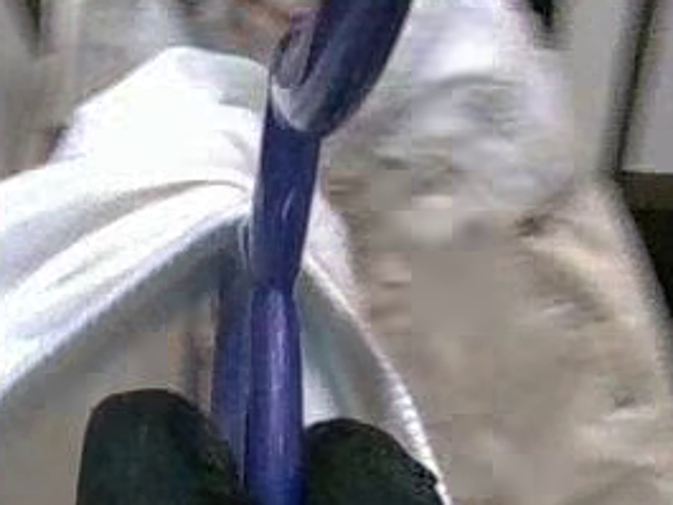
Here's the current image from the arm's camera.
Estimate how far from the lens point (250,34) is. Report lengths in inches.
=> approximately 22.1 inches
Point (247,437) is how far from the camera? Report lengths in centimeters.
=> approximately 8.2 centimeters
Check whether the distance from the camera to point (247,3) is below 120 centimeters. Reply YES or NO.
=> YES
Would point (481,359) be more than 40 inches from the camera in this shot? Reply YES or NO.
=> NO
